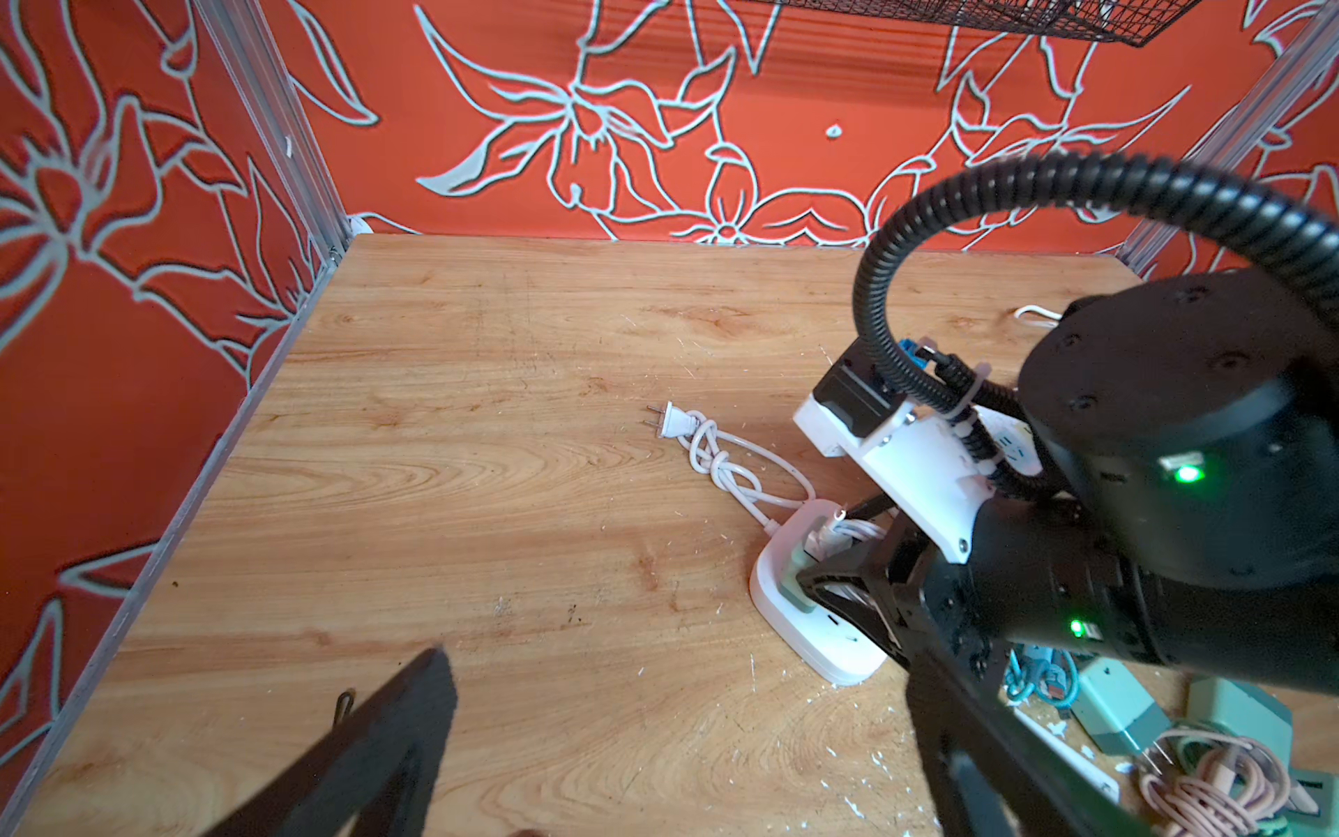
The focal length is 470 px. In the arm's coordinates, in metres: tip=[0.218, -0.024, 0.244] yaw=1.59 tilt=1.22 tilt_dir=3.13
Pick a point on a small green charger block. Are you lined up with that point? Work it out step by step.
Small green charger block: at (1118, 713)
Going straight down, the gripper lands at: (638, 802)
Error right in the picture ~ 0.299 m
Error up in the picture ~ 0.039 m
Picture right, in the arm's axes = (cos(yaw), sin(yaw)) = (cos(1.59), sin(1.59)) = (-0.019, 1.000)
Picture up, in the arm's axes = (-sin(yaw), cos(yaw)) = (-1.000, -0.019)
Move = error right * picture right + error up * picture up = 0.299 * (-0.019, 1.000) + 0.039 * (-1.000, -0.019) = (-0.045, 0.298) m
New position = tip + move = (0.218, -0.024) + (-0.045, 0.298) = (0.173, 0.274) m
Distance to move = sqrt((-0.045)**2 + 0.298**2) = 0.301 m
Lined up (within 0.02 m)? 0.301 >= 0.02, so no
